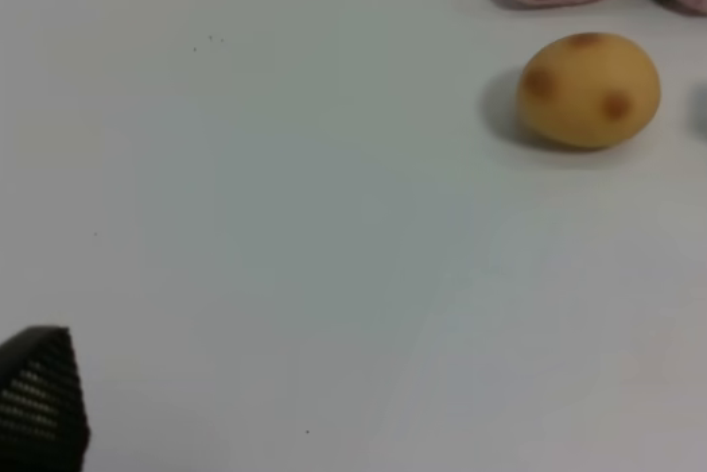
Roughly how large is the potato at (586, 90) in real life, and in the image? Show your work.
Real size ≈ 7.4 cm
Edges: (517, 90), (659, 90)
Size in the image = 659 − 517 = 142 px
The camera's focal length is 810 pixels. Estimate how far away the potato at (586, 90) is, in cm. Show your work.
Depth = focal length × real size ÷ size in the image = 810 × 7.4 ÷ 142 = 42.2 cm
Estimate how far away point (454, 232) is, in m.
0.433
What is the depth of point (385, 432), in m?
0.367
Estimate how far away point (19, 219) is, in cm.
44.4
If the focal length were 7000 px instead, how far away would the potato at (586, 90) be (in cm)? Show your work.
Depth = focal length × real size ÷ size in the image = 7000 × 7.4 ÷ 142 = 364.8 cm
